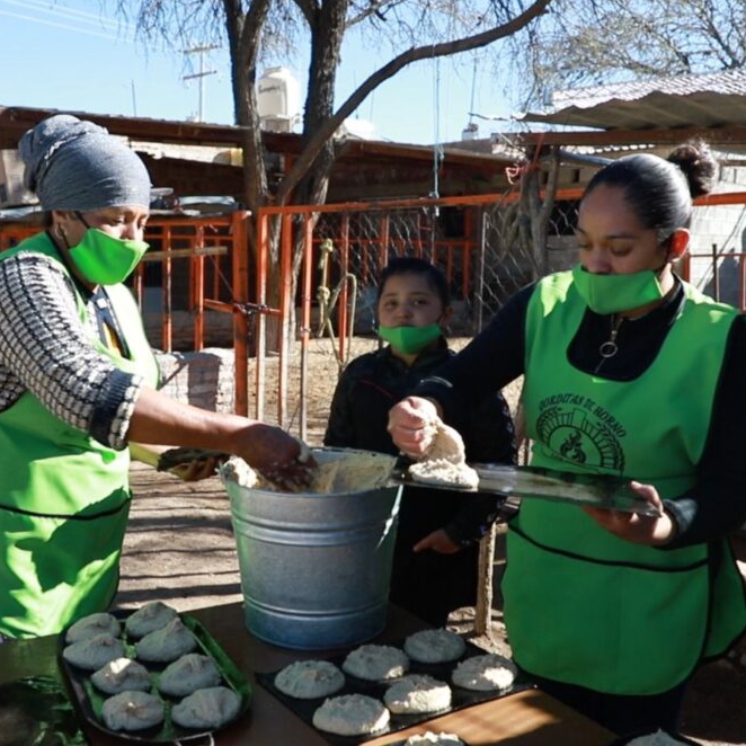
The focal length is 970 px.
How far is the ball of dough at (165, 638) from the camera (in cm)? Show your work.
Edges: (138, 659), (191, 630)
True span: about 10.3 cm
Span in the image = sqrt((191 - 138)^2 + (659 - 630)^2) = 60 px
Distance from the camera = focal length * true span / span in the image = 970 * 10.3 / 60 = 166.5 cm
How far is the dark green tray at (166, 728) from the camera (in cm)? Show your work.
Edges: (65, 686), (250, 686)
True span: about 28.2 cm
Span in the image = 250 - 65 = 185 px
Distance from the camera = focal length * true span / span in the image = 970 * 28.2 / 185 = 147.9 cm
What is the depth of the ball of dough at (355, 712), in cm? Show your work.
Edges: (311, 719), (390, 715)
True span: about 11.2 cm
Span in the image = sqrt((390 - 311)^2 + (719 - 715)^2) = 79 px
Distance from the camera = focal length * true span / span in the image = 970 * 11.2 / 79 = 137.5 cm
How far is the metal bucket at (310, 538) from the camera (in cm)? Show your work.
Edges: (314, 448), (314, 652)
True span: about 33.6 cm
Span in the image = 652 - 448 = 204 px
Distance from the camera = focal length * true span / span in the image = 970 * 33.6 / 204 = 159.8 cm
